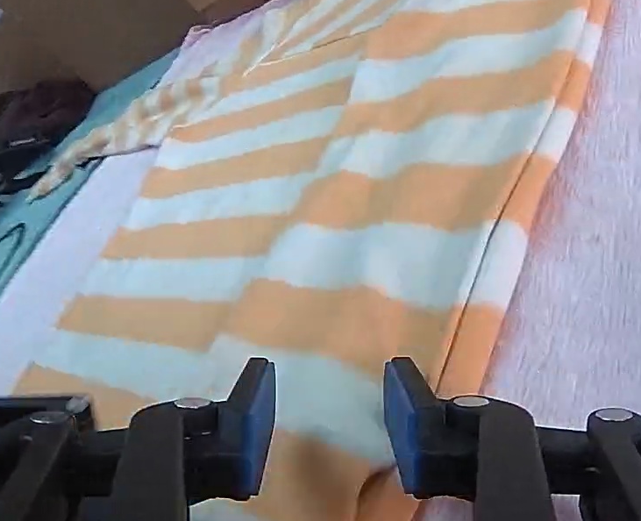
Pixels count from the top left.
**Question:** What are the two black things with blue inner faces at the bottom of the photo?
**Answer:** Robot gripper fingers

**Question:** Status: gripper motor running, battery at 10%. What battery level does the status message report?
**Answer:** The battery level is reported as 10%.

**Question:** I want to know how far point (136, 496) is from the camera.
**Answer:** 7.3 cm

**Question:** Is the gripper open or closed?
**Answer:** The gripper is open, with a gap between its two fingers.

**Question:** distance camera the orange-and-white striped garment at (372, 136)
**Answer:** 27.4 cm

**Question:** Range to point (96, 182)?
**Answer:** 54.7 cm

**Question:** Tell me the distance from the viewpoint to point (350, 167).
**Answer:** 26.7 cm

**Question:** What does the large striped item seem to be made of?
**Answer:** It seems to be made of soft woven or knitted fabric.

